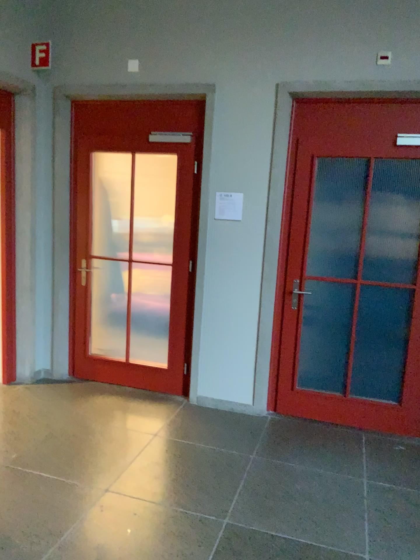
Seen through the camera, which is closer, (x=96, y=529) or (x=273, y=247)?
(x=96, y=529)

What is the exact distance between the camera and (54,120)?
388cm

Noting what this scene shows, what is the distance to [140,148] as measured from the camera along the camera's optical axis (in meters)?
3.71

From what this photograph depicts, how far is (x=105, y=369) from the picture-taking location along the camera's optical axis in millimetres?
4047

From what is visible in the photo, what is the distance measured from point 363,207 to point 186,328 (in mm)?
1653

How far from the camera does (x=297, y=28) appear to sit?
10.6 feet

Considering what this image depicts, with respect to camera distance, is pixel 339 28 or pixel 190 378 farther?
pixel 190 378

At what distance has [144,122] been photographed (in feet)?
12.2

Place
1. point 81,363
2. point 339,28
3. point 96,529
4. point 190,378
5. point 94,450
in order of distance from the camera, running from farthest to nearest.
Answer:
point 81,363, point 190,378, point 339,28, point 94,450, point 96,529

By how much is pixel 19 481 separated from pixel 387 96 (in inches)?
129

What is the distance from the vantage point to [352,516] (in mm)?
2451

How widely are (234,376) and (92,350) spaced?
1.32 metres

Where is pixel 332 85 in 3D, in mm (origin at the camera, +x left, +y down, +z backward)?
(-851, -1300, -3213)

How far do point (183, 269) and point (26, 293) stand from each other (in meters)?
1.36

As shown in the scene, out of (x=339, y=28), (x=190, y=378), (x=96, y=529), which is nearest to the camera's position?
(x=96, y=529)

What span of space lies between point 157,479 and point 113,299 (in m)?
2.27

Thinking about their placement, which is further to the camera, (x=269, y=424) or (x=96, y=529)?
(x=269, y=424)

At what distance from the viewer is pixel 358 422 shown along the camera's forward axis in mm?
3471

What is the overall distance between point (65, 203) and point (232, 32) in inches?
75.0

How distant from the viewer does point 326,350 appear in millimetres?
3504

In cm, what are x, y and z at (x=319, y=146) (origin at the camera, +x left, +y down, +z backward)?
(-78, -90, -331)

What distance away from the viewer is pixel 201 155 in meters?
3.56

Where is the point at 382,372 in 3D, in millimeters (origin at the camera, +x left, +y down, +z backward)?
(-1267, 715, -3398)
